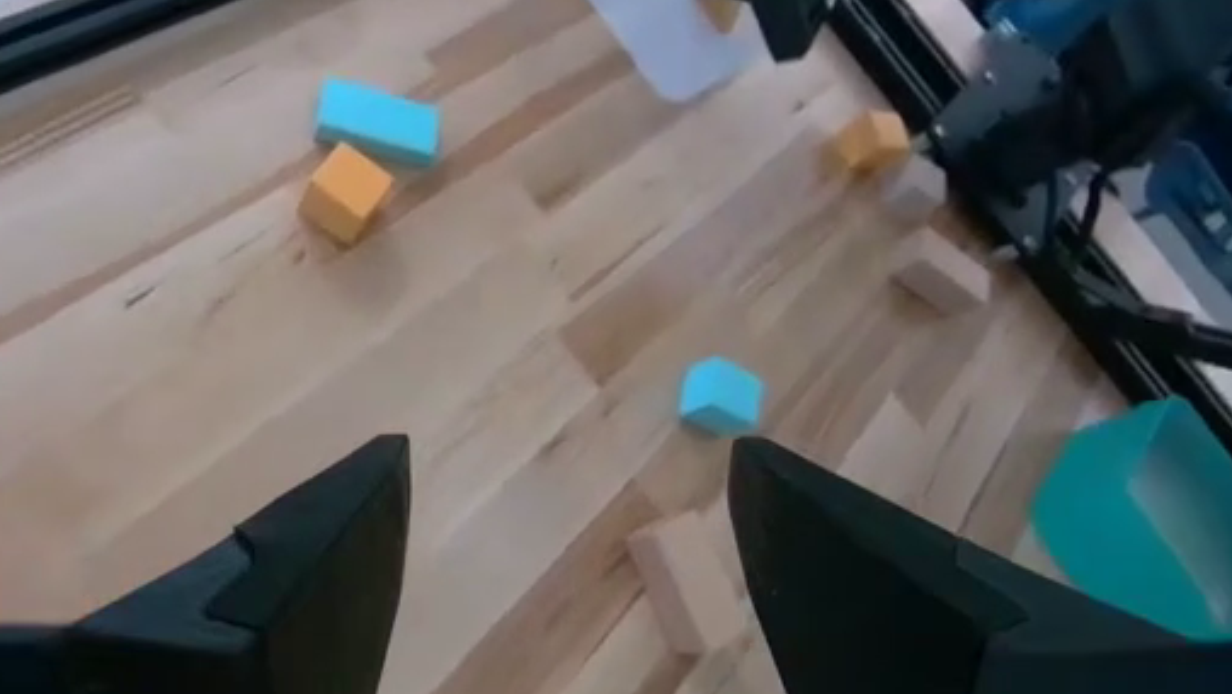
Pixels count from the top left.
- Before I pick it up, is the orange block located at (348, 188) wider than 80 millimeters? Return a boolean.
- false
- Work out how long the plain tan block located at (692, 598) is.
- about 62 millimeters
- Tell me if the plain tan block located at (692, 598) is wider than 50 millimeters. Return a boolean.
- false
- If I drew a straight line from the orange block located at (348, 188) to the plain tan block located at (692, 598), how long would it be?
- about 251 millimeters
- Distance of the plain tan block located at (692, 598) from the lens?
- about 371 millimeters
